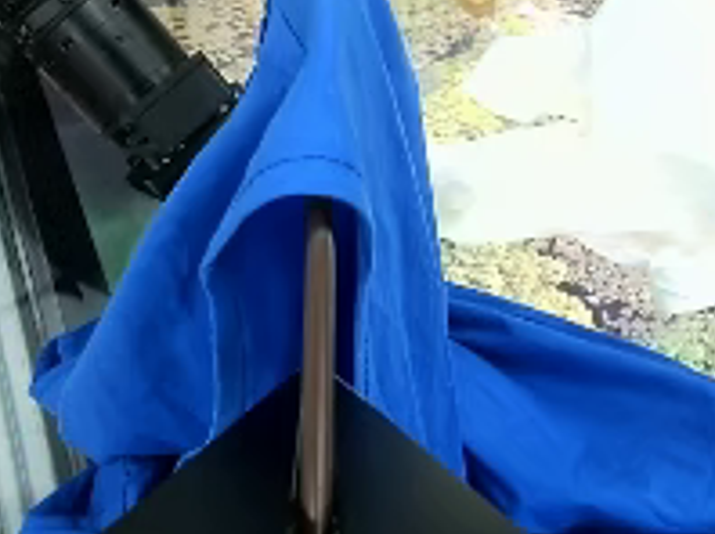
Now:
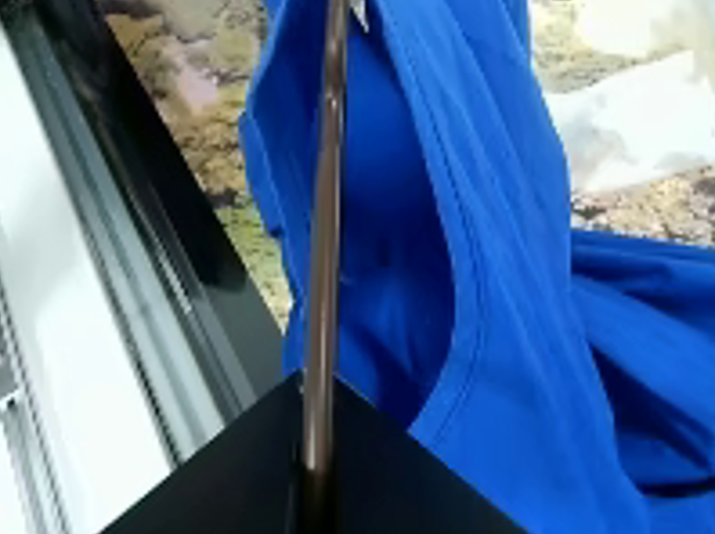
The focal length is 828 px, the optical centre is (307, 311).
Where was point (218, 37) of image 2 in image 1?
hidden
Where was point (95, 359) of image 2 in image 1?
out of view
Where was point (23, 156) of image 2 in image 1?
out of view
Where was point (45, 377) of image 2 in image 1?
out of view
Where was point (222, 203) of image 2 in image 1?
[92, 214]
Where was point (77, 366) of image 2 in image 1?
out of view
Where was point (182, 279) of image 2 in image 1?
[36, 288]
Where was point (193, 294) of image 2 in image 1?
[45, 304]
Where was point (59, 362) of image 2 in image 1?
out of view
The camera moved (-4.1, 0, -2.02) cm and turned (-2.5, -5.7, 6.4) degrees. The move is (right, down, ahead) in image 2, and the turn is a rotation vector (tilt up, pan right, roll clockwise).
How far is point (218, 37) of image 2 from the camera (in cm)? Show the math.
Match in image 1: hidden, so can't triangulate
Depth by eye ≈ 81.4 cm
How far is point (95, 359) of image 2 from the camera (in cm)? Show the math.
Match in image 1: out of view, so can't triangulate
Depth by eye ≈ 61.1 cm
